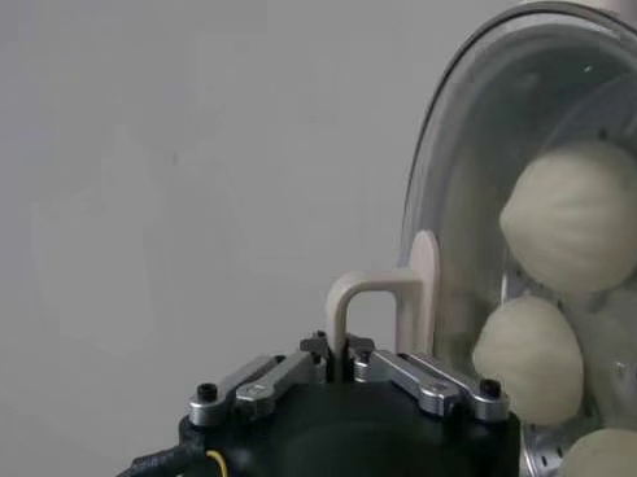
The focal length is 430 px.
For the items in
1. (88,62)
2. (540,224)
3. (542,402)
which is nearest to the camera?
(540,224)

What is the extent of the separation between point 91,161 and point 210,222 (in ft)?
0.501

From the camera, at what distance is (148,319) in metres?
0.495

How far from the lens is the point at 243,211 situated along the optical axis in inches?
19.51

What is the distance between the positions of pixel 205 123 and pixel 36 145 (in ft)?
0.636

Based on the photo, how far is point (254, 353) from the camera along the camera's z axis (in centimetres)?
50.2

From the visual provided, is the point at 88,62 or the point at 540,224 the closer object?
the point at 540,224

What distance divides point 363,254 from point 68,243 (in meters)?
0.344

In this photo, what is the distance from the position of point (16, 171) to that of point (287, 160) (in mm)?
310

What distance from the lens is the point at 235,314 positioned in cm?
50.0

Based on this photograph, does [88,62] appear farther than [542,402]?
Yes

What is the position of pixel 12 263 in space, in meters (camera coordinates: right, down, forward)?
(-0.355, 0.029, 0.484)

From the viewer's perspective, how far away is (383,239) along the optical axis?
0.503 metres

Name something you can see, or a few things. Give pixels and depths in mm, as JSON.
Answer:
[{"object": "beige lid handle", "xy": [376, 302], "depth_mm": 511}]

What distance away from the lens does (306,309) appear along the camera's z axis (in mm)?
503

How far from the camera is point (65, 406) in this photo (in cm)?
49.3

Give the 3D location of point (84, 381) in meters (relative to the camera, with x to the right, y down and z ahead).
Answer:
(-0.275, 0.169, 0.493)

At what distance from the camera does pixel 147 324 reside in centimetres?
49.5
